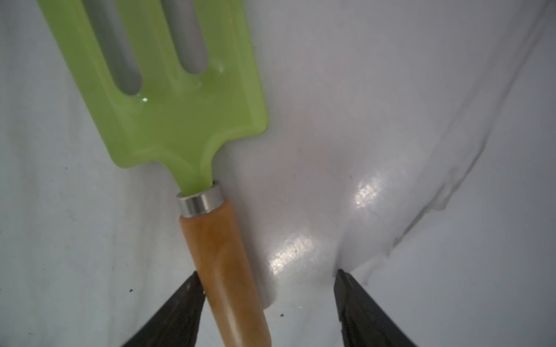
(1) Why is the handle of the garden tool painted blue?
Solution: It isn't blue; it's a brown, wood-like handle.
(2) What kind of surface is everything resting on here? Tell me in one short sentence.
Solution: It is a smooth, shiny pale surface with darker grey veins, like marble.
(3) Between the spot at (x=40, y=112) and the rake at (x=187, y=120), what's the distance? No need to be exact.
Solution: Roughly 74 mm in a straight line.
(4) How far is the rake at (x=187, y=120) from where the picture was taken? No need to be exact.
Solution: 75 mm.
(5) What's the z-distance of the spot at (x=112, y=315) from the camera? No need to be exact.
Solution: Approximately 131 mm.
(6) Which is closer to where the photo was taken from, the spot at (x=498, y=276) or the spot at (x=475, y=105)?
Solution: It looks like the spot at (x=475, y=105) is nearer.
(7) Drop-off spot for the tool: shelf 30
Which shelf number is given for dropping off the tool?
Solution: Shelf 30
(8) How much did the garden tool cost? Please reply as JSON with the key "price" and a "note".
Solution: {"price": null, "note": "The photo can't show what the tool cost."}
